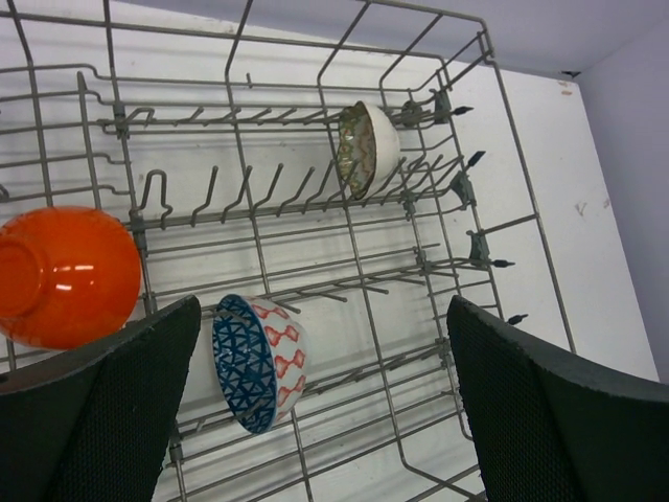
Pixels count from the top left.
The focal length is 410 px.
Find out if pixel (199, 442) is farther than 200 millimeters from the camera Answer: yes
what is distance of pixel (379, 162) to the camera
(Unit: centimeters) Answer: 39.1 centimeters
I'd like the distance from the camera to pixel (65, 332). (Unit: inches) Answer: 10.6 inches
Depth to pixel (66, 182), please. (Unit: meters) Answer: 0.379 meters
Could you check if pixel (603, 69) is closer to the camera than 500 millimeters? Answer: no
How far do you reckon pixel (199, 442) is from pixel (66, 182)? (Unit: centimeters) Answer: 27.3 centimeters
